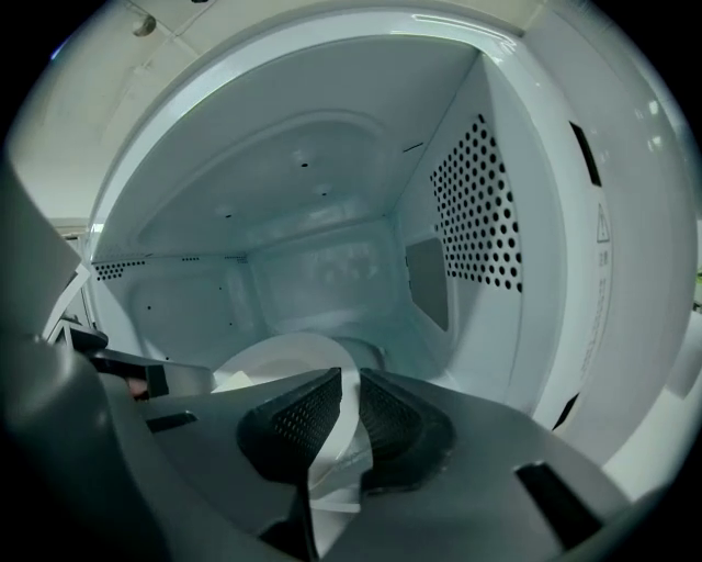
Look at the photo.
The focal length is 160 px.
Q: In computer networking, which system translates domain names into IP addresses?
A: The Domain Name System (DNS)
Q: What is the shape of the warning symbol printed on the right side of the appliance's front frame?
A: Triangular
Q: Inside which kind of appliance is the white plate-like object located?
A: A microwave oven
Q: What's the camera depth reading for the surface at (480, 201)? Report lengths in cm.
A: 5.1 centimetres.
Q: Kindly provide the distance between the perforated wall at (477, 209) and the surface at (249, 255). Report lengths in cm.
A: 34.8 centimetres.
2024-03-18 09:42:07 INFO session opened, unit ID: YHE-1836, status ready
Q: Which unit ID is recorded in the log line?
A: The unit ID recorded in the log line is YHE-1836.
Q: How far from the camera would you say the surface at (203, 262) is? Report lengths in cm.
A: 20.4 centimetres.
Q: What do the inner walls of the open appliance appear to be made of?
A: Painted metal
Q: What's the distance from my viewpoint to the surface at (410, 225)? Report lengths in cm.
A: 15.8 centimetres.
